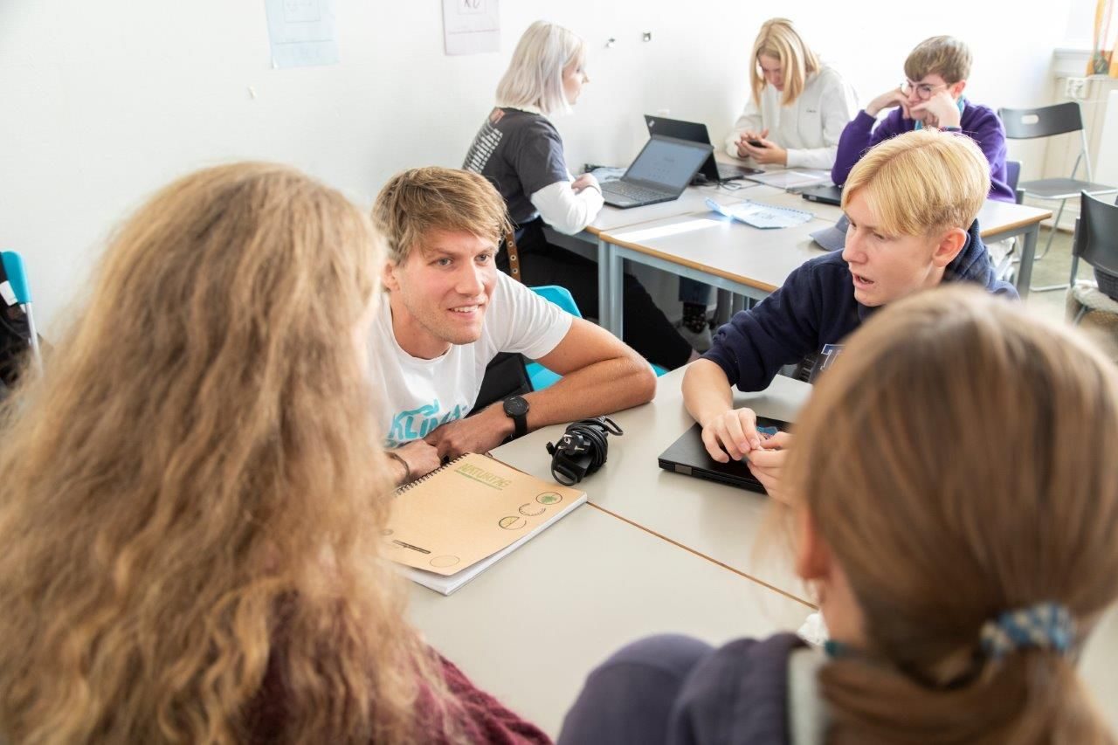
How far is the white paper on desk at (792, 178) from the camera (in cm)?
362.3
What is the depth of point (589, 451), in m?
1.448
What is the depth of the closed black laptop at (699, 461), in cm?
144.0
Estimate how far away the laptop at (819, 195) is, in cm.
322.5
